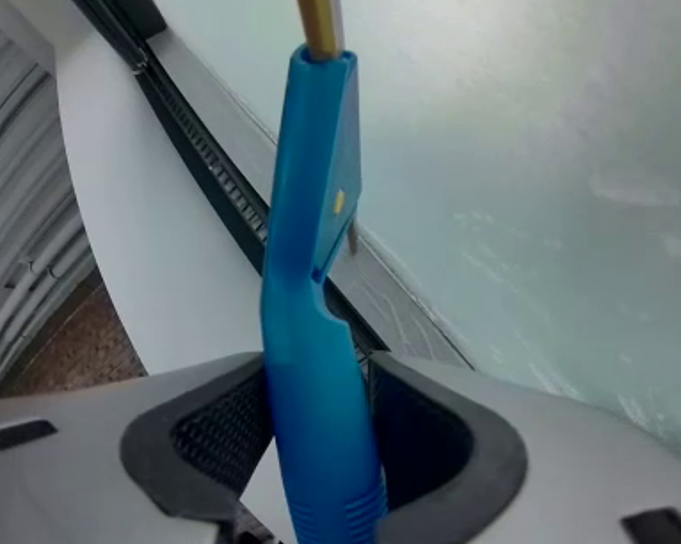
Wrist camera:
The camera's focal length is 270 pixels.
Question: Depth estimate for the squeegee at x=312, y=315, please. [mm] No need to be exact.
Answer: About 93 mm.

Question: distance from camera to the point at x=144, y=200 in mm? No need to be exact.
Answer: About 378 mm.

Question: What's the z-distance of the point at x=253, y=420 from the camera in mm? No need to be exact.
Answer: About 82 mm.

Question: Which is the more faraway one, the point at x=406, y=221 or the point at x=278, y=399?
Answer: The point at x=406, y=221.

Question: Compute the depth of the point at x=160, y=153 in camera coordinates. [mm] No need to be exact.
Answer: About 378 mm.

